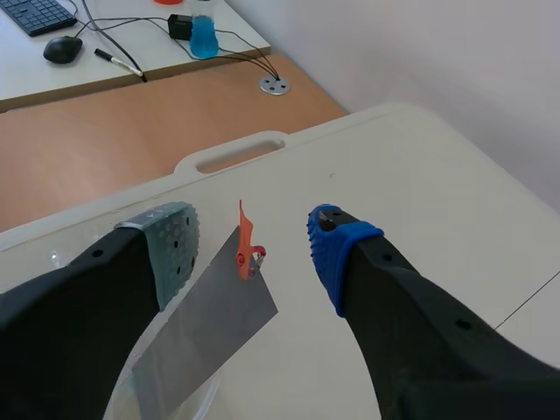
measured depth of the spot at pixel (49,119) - 25.4 inches.
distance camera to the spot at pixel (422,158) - 15.4 inches.
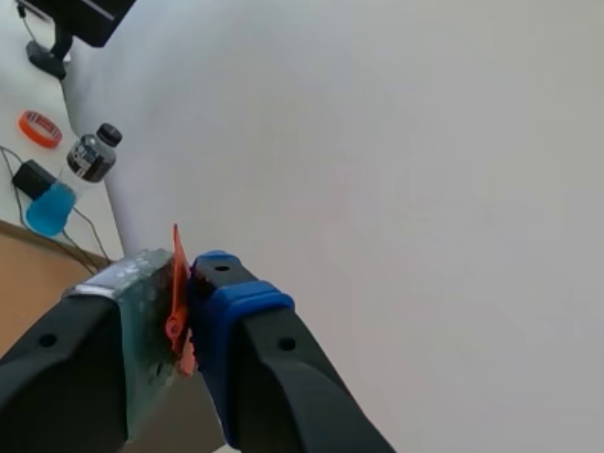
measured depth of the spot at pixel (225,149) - 41.7 inches.
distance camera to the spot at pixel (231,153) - 41.0 inches.
